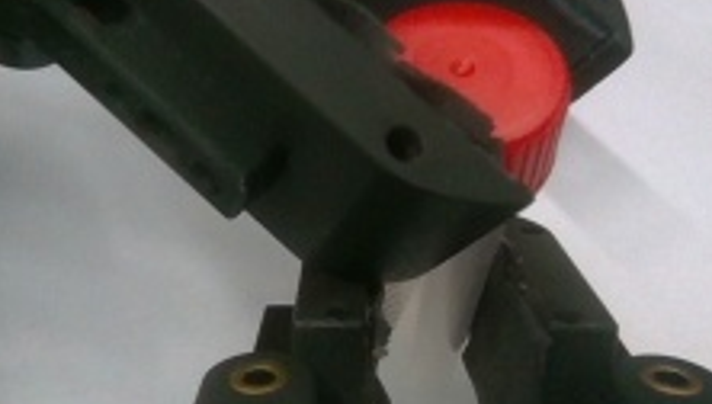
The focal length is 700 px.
Is the camera closer to the point at (133, 190) than to the point at (373, 335)?
=> No
Tell me: the point at (184, 206) or the point at (607, 91), which is nearer the camera?
=> point at (184, 206)
delta depth the point at (639, 75) vs the point at (171, 210) (centimetres)?
=> 5.3
Estimate the camera's range to the point at (485, 293). Use centimetres.
=> 9.1
Distance, the point at (485, 293) to the point at (639, 75) (centimetres)?
=> 26.9
